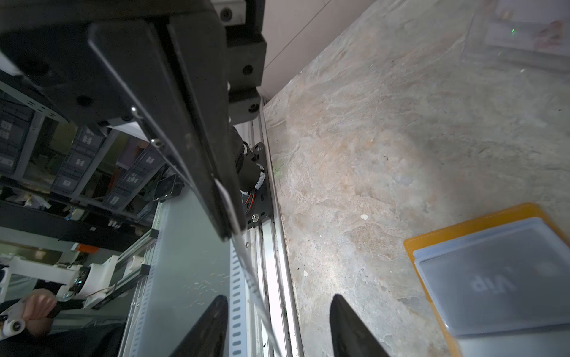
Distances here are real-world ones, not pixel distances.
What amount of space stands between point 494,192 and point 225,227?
0.857 ft

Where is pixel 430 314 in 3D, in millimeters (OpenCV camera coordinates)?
(148, 108, 190)

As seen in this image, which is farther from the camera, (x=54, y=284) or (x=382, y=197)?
(x=54, y=284)

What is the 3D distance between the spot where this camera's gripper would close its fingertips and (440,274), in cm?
18.2

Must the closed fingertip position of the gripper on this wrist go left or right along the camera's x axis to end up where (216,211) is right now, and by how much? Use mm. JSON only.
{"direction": "left", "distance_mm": 21}

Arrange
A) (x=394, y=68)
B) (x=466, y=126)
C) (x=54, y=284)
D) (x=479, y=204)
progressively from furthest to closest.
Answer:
(x=54, y=284) > (x=394, y=68) > (x=466, y=126) > (x=479, y=204)

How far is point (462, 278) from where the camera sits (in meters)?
0.18

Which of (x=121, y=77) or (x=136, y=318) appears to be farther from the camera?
(x=136, y=318)

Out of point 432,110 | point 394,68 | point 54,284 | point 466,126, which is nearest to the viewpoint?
point 466,126

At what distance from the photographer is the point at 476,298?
0.17 meters

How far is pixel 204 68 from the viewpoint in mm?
75

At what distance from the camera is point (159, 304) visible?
49.9 cm

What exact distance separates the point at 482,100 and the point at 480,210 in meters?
0.13

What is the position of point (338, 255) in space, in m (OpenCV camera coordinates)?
(0.085, 0.080, 0.268)

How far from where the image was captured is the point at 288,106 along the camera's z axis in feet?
1.61

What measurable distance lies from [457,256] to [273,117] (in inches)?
17.28

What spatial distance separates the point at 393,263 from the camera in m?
0.23

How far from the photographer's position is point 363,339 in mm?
65

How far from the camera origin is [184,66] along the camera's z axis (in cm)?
7.3

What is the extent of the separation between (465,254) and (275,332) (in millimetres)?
238

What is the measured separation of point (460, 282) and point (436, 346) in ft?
0.19

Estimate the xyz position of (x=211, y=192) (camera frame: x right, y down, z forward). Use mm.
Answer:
(-24, 0, 74)

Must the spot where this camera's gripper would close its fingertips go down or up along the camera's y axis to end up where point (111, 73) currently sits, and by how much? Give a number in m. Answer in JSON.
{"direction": "up", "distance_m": 0.087}

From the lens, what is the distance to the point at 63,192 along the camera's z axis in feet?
7.42

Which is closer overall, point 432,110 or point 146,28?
point 146,28

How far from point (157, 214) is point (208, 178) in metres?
0.83

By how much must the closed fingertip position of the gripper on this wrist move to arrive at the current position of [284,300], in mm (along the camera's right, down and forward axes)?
(15, 98, 200)
